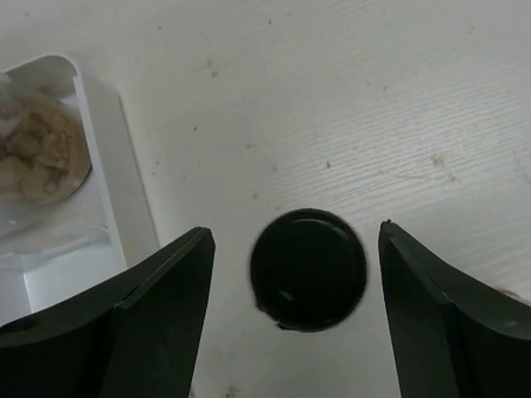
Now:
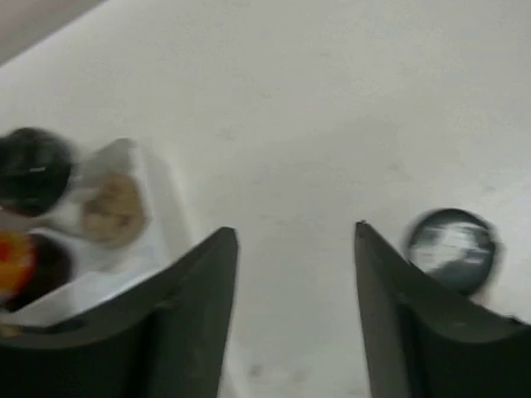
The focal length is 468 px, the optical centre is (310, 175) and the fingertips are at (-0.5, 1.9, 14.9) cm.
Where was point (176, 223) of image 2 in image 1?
[127, 174]
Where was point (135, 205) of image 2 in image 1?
[71, 149]
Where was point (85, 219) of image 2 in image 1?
out of view
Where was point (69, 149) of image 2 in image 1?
out of view
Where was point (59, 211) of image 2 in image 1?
out of view
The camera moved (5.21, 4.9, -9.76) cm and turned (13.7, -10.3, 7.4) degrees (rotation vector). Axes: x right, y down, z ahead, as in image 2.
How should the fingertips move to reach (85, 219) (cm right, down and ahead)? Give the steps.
Same point in image 1: out of view, so can't triangulate
Estimated depth ≈ 33.3 cm
Right of the camera = (x - centre x) × depth / focal length = (85 - 310) × 33.3 / 468 = -16.0 cm
Down from the camera = (y - centre y) × depth / focal length = (219 - 175) × 33.3 / 468 = 3.1 cm
From the fingertips = (right, down, depth) - fingertips = (-16.0, 3.1, 33.3) - (-0.5, 1.9, 14.9) = (-15.5, 1.2, 18.4) cm
Between the fingers? no
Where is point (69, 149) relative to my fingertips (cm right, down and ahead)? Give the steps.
Same point in image 1: out of view, so can't triangulate
Estimated depth ≈ 31.4 cm
Right of the camera = (x - centre x) × depth / focal length = (69 - 310) × 31.4 / 468 = -16.2 cm
Down from the camera = (y - centre y) × depth / focal length = (149 - 175) × 31.4 / 468 = -1.7 cm
From the fingertips = (right, down, depth) - fingertips = (-16.2, -1.7, 31.4) - (-0.5, 1.9, 14.9) = (-15.7, -3.6, 16.5) cm
Between the fingers? no
